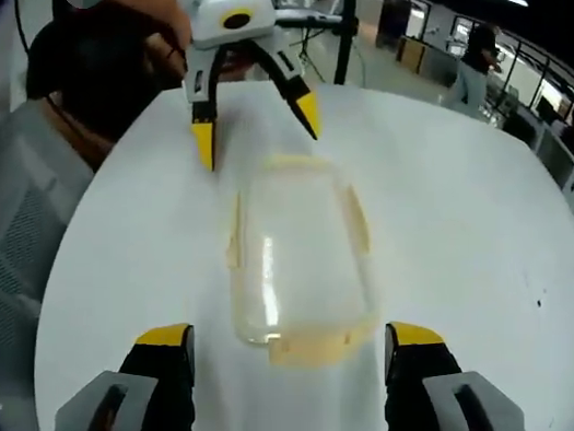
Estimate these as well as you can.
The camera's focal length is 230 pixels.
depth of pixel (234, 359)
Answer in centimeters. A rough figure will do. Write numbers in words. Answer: Thirteen centimetres
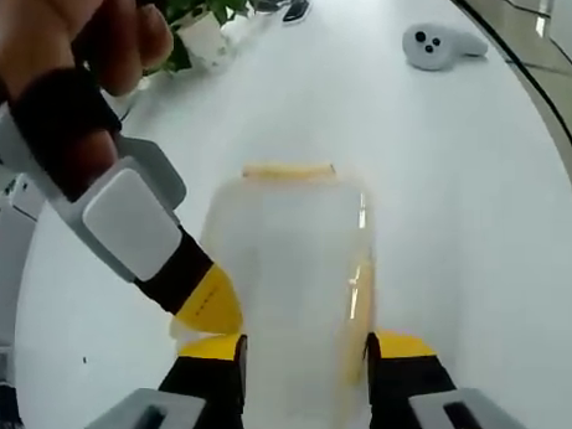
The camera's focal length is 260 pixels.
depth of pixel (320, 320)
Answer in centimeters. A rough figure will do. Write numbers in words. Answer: Eighteen centimetres
